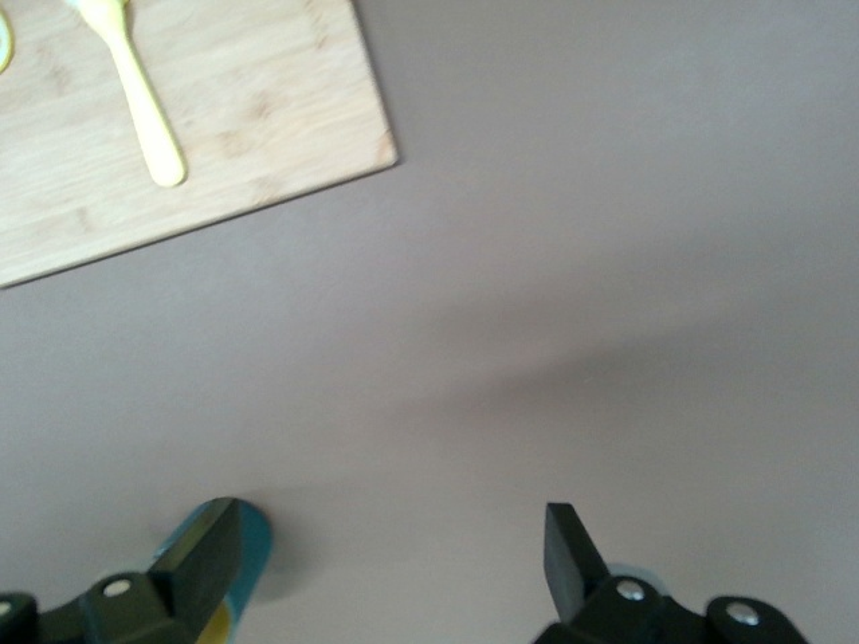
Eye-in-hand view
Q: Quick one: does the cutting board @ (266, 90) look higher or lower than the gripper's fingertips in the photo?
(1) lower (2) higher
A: 2
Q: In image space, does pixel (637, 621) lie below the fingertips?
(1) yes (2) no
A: 1
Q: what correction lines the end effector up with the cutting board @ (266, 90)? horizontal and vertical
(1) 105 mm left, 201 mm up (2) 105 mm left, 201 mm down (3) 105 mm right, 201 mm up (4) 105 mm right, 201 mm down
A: 1
